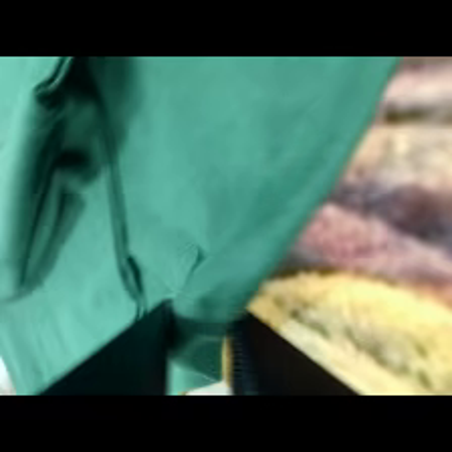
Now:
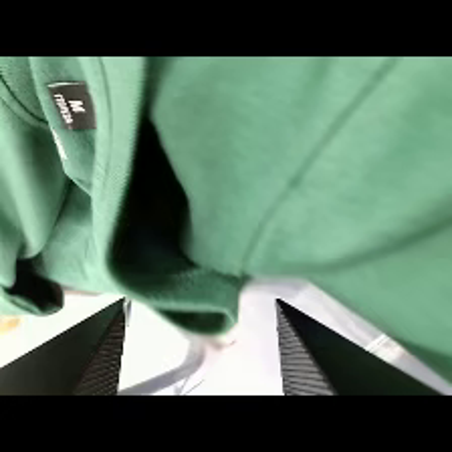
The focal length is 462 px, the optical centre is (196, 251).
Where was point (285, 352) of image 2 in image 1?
moved
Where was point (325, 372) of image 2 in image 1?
on the gripper
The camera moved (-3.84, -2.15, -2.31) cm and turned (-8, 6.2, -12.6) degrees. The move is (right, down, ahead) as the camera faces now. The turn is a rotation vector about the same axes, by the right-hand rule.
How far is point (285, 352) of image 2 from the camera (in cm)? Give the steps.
Same point in image 1: it moved, so can't triangulate
Estimated depth ≈ 17.7 cm
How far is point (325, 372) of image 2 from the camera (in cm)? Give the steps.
Same point in image 1: it moves with the camera, so can't triangulate
Estimated depth ≈ 13.9 cm
